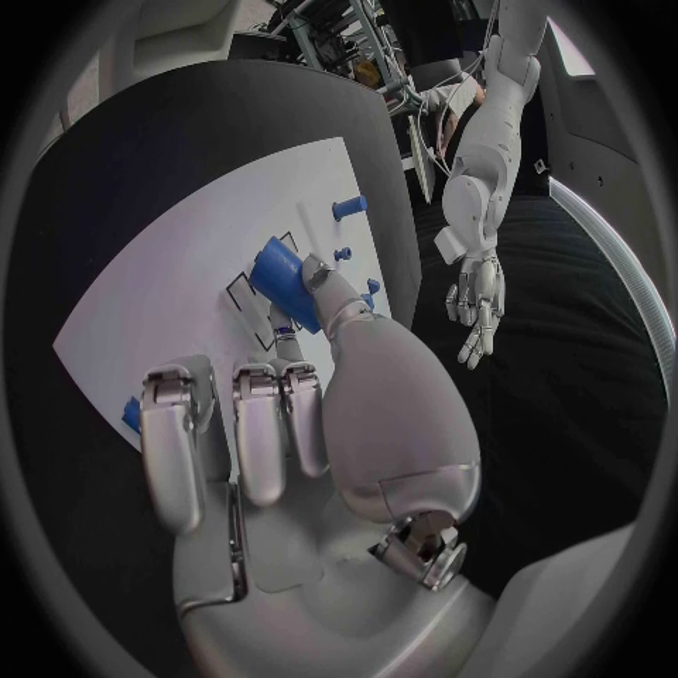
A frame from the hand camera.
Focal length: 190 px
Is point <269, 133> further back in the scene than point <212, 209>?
Yes

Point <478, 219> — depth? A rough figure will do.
9 in

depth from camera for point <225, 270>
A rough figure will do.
5 in

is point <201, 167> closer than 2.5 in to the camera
No

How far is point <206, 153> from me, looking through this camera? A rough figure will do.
4 in

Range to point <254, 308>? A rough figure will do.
6 in

